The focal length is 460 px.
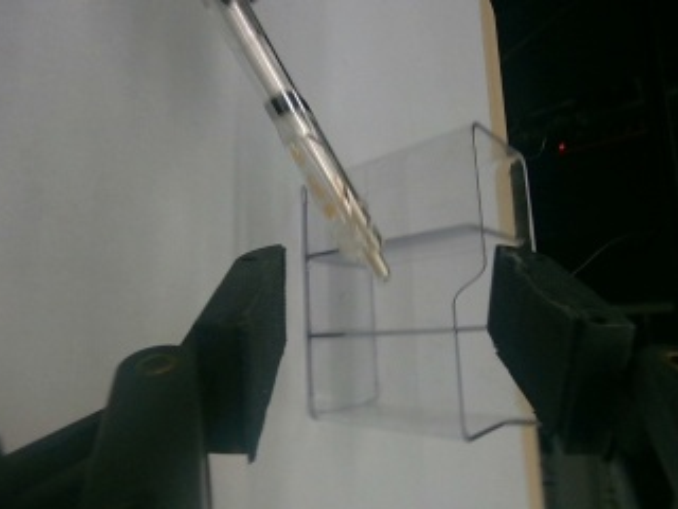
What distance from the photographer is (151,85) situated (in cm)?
19.9

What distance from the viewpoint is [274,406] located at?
0.717ft

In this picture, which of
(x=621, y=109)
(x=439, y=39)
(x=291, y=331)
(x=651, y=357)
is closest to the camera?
(x=651, y=357)

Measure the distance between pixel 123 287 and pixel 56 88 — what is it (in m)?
0.078

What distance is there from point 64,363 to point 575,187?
5.185ft

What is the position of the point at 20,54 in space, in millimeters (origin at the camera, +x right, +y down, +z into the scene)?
(-113, -71, 164)

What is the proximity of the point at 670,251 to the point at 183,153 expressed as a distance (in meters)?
1.486

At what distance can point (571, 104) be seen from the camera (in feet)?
4.571

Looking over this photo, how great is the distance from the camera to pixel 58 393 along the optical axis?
0.509ft

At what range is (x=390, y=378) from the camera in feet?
0.683

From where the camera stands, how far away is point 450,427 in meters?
0.184

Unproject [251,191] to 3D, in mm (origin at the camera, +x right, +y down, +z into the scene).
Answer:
(-43, -31, 229)

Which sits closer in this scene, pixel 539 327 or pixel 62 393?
pixel 539 327

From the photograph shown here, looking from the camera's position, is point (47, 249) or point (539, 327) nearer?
point (539, 327)

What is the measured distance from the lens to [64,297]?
0.162 m

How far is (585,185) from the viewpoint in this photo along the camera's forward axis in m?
1.444

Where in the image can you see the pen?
(323, 168)

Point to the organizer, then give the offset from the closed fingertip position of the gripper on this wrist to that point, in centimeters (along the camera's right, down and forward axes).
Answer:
[407,319], offset (2.0, 2.2, 9.0)

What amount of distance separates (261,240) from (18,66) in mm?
116
